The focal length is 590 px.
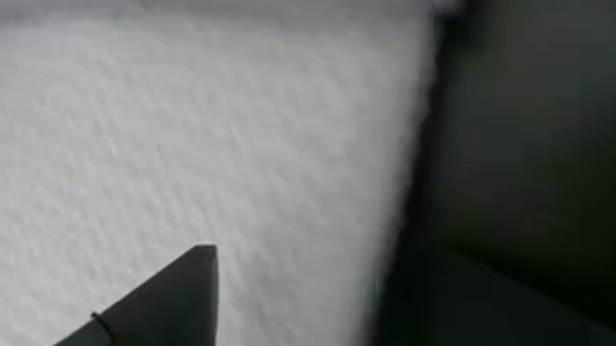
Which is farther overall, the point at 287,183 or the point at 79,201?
the point at 79,201

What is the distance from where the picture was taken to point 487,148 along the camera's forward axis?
4.23 inches

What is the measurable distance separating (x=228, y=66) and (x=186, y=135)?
0.061 ft

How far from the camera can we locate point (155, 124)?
0.138 metres

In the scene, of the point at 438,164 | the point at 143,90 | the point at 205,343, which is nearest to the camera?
the point at 205,343

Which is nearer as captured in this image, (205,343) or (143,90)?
(205,343)

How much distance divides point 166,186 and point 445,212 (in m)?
0.063

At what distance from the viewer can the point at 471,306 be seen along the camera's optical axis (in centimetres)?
8.8

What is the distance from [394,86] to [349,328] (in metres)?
0.048

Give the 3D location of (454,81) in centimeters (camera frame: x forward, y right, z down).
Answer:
(11.0, 2.6, -1.7)

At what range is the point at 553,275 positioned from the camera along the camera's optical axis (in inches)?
4.05

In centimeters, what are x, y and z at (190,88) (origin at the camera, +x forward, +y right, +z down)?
(13.4, -2.7, -1.9)

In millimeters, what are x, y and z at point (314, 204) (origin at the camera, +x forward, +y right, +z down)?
(119, 1, 6)

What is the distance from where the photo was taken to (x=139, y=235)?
138mm

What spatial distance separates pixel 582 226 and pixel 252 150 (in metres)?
0.064

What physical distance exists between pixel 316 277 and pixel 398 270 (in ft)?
0.053

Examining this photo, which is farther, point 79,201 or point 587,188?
point 79,201

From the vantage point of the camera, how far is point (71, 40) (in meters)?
0.152

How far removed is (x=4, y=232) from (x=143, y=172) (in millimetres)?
52

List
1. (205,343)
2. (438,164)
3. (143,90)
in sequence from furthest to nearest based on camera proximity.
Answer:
(143,90)
(438,164)
(205,343)

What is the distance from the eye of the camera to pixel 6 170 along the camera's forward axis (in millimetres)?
160

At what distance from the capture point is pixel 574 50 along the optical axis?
101mm

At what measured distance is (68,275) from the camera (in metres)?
0.147
